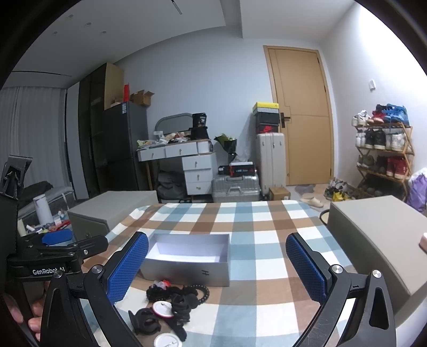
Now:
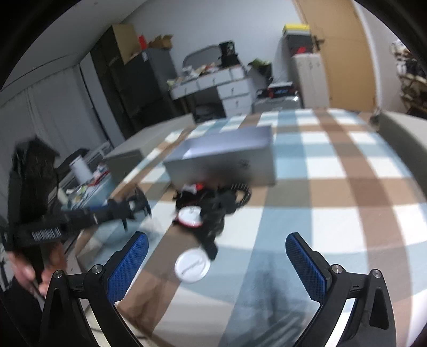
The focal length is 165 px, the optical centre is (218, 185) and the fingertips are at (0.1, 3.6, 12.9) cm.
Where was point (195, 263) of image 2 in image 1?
[170, 343]
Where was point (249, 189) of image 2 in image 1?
[208, 290]
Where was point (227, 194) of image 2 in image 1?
[191, 295]
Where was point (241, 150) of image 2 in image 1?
[203, 262]
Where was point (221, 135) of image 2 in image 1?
[186, 237]
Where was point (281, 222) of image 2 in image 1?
[233, 315]
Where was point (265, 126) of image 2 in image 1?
[224, 235]
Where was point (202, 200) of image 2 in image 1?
[174, 301]
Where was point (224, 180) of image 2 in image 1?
[187, 281]
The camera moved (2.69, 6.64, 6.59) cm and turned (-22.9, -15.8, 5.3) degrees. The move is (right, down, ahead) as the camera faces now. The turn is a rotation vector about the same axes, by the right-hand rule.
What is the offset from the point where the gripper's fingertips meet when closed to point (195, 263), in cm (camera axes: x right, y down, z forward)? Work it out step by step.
In image 1: (170, 343)
Lens distortion: too large to triangulate
Estimated depth ~ 16.8 cm
Right of the camera ~ -2.6 cm
Down from the camera ~ 8.7 cm
Offset = (right, down, depth) - fingertips = (-2.6, 8.7, 16.8) - (0.1, 3.6, 12.9) = (-2.7, 5.1, 3.9) cm
Between the fingers? no
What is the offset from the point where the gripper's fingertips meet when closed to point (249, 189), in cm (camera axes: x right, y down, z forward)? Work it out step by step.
In image 1: (208, 290)
Lens distortion: too large to triangulate
Estimated depth ~ 23.2 cm
Right of the camera = (x - centre x) * depth / focal length = (249 - 218) * 23.2 / 165 = 4.4 cm
Down from the camera = (y - centre y) * depth / focal length = (189 - 185) * 23.2 / 165 = 0.6 cm
Offset = (right, down, depth) - fingertips = (4.4, 0.6, 23.2) - (0.1, 3.6, 12.9) = (4.3, -3.0, 10.3) cm
Between the fingers? no
